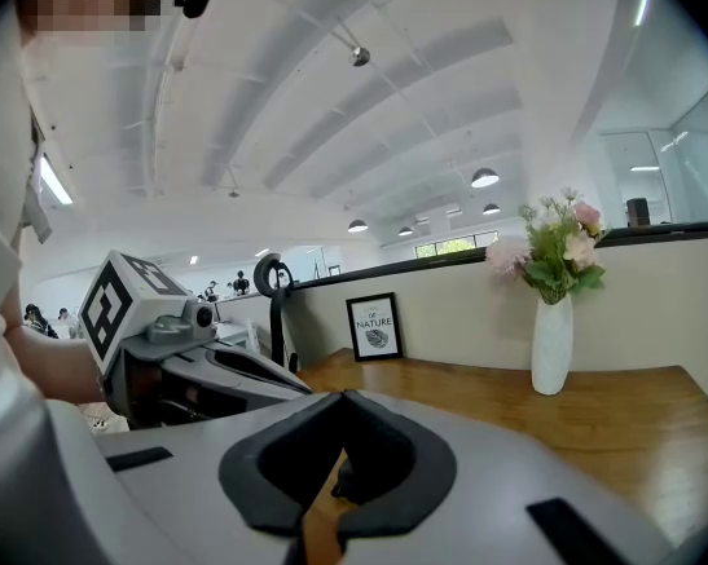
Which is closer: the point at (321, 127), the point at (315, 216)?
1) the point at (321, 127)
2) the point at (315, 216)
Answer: 1
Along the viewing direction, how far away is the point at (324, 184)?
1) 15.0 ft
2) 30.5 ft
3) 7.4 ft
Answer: 1
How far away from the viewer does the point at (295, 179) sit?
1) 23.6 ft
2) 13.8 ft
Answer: 2
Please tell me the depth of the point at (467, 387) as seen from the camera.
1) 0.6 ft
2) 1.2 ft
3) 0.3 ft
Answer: 2
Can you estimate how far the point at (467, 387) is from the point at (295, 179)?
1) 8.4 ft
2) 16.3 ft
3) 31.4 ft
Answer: 2
